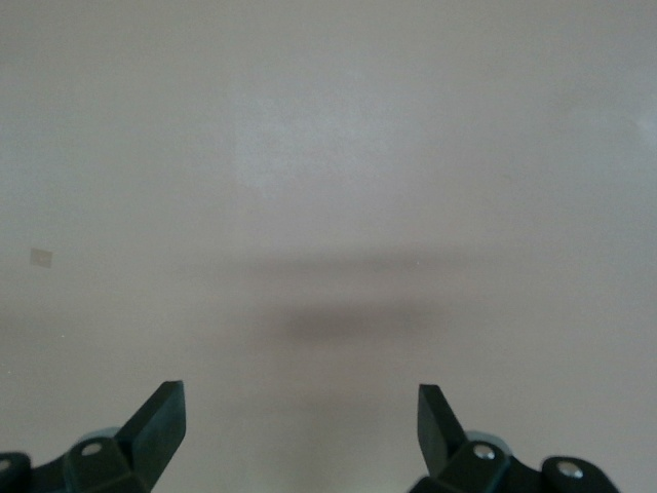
Prompt: Determine the distance from the spot at x=493, y=438 to the spot at x=85, y=227. I need it in cm. Return JSON.
Response: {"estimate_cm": 66.3}

Prompt: What depth does the camera see the spot at x=282, y=240 at in cm? Return JSON.
Response: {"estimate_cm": 54.8}

Prompt: Distance of the spot at x=304, y=448 from the lens in cm? Return JSON.
Response: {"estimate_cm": 59.4}

Prompt: Can you estimate how far the spot at x=260, y=187 is from the spot at x=282, y=240 in cm? Return JSON.
Response: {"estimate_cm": 7.8}

Prompt: The spot at x=85, y=227 is how far from the camera in cm? Return JSON.
Response: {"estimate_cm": 54.4}

Prompt: Can you tell how far the spot at x=493, y=438 is from the camera in cm? Return JSON.
Response: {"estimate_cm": 59.2}

